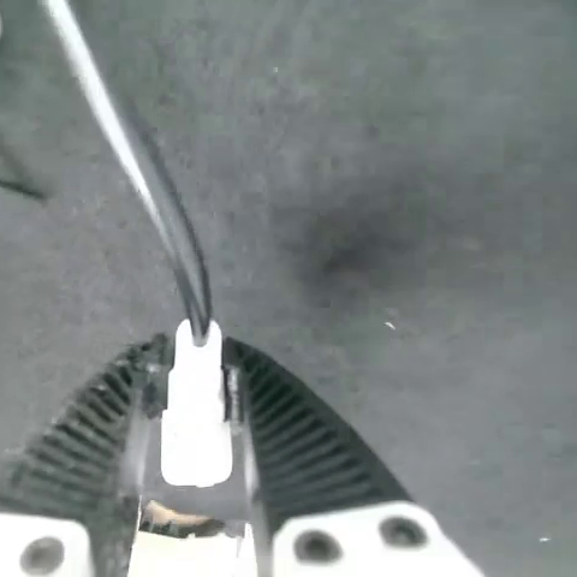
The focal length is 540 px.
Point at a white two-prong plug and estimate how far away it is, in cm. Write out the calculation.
Position in the image: (195, 414)
Edge pixels: (167, 403), (224, 403)
Size in the image = 224 - 167 = 57 px
Actual size ~ 1.2 cm
Depth = focal length * actual size / size in the image = 540 * 1.2 / 57 = 11.4 cm
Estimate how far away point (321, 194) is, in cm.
14.2
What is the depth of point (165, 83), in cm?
12.6
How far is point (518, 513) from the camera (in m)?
0.232
